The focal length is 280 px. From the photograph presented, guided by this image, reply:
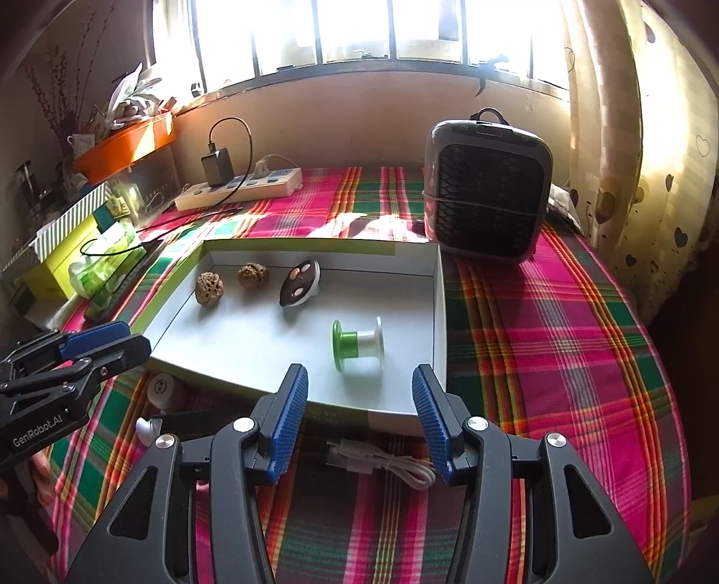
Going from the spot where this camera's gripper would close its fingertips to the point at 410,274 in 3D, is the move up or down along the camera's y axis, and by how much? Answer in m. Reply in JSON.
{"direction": "up", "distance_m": 0.060}

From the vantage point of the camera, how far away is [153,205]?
0.473 metres

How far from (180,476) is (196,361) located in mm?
158

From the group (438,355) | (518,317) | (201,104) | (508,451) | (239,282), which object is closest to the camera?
(508,451)

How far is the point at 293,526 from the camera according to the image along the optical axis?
0.364 feet

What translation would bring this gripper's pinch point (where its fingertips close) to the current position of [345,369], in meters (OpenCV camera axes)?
(-0.009, 0.009, 0.053)

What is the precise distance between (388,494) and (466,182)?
0.233 metres

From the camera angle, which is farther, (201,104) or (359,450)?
(201,104)

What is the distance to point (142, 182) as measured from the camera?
0.424 m

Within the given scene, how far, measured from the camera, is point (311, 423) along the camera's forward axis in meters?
0.156

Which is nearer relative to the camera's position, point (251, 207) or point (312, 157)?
point (251, 207)

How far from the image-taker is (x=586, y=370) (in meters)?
0.157

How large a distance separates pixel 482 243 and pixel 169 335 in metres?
0.302

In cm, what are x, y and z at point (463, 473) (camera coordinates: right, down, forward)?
(3.0, 4.9, 6.3)

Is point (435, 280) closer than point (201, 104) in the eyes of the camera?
Yes

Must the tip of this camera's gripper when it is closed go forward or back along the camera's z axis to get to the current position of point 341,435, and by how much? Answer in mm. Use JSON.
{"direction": "forward", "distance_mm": 21}

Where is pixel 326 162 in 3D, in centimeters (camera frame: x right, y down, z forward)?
(-6.3, -28.5, 51.5)

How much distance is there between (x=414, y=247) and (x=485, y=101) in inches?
16.26

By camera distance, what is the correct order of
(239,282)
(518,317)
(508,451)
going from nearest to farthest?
(508,451) → (518,317) → (239,282)

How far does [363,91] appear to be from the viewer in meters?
0.411

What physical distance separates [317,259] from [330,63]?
0.430 meters

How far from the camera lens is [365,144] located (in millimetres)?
484

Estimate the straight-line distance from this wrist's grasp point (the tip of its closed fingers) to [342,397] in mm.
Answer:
47

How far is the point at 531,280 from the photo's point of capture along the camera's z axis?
9.21 inches

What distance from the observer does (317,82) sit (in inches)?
15.94

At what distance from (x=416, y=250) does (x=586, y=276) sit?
212 millimetres

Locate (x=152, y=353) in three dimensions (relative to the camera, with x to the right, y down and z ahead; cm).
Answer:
(-18.5, 4.7, 19.6)
